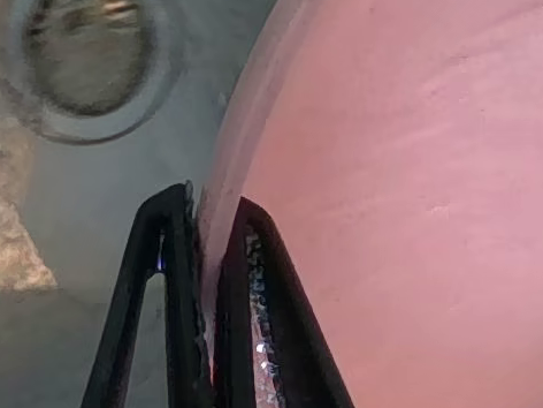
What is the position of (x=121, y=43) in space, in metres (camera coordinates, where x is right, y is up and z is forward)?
(-0.087, 0.092, 0.428)

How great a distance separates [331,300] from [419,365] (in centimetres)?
3.5

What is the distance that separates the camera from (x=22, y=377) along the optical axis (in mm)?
432

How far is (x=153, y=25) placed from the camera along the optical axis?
43.9 centimetres

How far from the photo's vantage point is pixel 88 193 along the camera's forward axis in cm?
43.5

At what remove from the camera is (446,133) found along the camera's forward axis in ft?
0.593

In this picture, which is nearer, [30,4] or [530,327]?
[530,327]

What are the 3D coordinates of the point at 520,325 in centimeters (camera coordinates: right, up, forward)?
(6.2, -3.2, 20.7)

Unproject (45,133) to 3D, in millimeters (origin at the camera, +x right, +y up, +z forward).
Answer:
(-127, 40, 410)

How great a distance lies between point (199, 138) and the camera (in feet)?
1.561

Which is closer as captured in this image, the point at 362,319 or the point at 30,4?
the point at 362,319

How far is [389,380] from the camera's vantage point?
18.6 centimetres

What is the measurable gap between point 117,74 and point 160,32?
0.036 metres

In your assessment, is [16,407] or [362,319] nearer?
[362,319]

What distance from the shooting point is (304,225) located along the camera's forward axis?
0.160 m

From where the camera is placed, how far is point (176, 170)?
0.470m

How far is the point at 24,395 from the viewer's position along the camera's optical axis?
1.427ft

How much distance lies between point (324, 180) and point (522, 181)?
6.1 centimetres

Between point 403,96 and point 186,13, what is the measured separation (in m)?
0.305

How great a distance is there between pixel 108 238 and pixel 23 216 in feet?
0.192

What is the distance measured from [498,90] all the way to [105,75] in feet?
0.937
